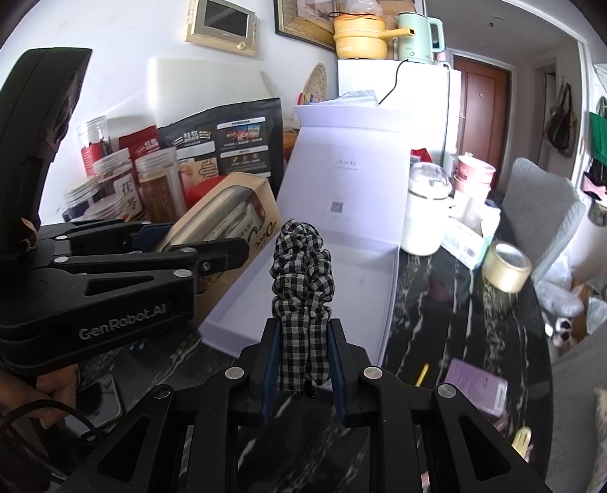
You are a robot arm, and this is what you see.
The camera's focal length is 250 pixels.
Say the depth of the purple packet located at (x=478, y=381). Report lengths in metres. 0.20 metres
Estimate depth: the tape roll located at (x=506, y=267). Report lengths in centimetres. 32 centimetres
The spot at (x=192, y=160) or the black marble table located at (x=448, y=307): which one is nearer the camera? the black marble table located at (x=448, y=307)
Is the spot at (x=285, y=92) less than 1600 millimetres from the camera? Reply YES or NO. YES
